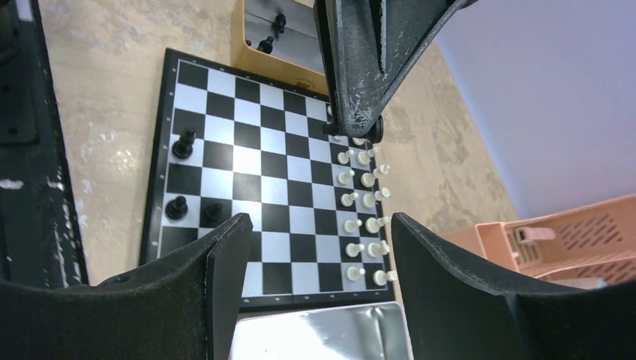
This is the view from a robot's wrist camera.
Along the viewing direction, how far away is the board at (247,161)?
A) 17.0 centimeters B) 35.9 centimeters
B
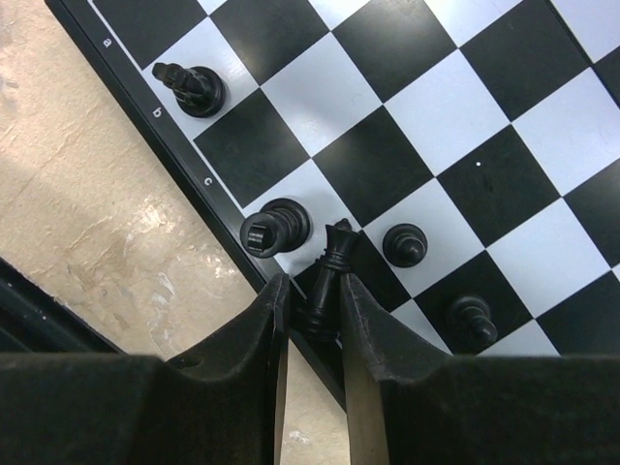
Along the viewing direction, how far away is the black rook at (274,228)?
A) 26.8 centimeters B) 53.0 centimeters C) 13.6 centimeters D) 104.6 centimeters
C
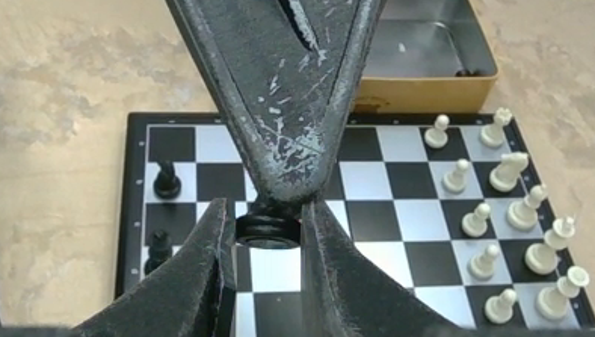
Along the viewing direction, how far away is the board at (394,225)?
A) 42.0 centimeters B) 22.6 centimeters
A
